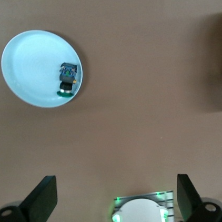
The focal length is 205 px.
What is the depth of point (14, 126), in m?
0.552
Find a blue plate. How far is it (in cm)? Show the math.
Location: (30, 72)
Opposite edges: (12, 38), (71, 98)
Size in pixels = sqrt((71 - 12)**2 + (98 - 38)**2) = 84 px
Real size ~ 18.6 cm
Distance from the camera = focal length * real size / size in pixels = 205 * 18.6 / 84 = 45.4 cm
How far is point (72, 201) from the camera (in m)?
0.671
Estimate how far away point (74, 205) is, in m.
0.678
